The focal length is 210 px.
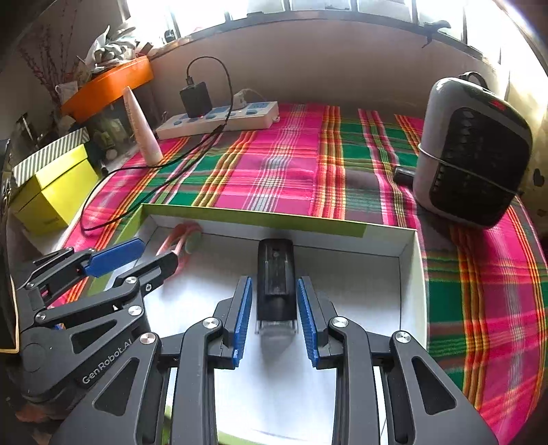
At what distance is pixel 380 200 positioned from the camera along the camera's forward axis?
186 mm

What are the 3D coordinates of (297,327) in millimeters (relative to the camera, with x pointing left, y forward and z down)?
(-17, 127, 64)

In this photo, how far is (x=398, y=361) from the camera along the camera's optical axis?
53 mm

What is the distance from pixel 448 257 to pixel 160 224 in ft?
0.922

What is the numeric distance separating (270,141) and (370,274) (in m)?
0.225

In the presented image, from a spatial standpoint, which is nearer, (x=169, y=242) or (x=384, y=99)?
(x=169, y=242)

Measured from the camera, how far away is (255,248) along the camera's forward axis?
170 millimetres

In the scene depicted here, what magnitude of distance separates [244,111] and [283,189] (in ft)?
0.672

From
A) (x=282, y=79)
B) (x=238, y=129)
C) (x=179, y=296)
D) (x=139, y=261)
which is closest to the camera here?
(x=179, y=296)

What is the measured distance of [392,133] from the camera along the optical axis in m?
0.271

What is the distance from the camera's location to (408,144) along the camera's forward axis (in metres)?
0.247

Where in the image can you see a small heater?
(473, 154)

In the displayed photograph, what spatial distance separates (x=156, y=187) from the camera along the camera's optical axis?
10.22 inches

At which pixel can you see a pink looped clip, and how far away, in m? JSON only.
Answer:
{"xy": [182, 233], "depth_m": 0.172}

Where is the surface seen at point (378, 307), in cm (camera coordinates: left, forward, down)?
(-7.3, 12.5, 5.4)

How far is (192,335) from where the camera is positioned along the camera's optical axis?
69 millimetres

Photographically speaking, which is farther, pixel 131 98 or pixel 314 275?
pixel 131 98

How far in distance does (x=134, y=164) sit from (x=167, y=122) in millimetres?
124

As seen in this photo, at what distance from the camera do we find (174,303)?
149 millimetres
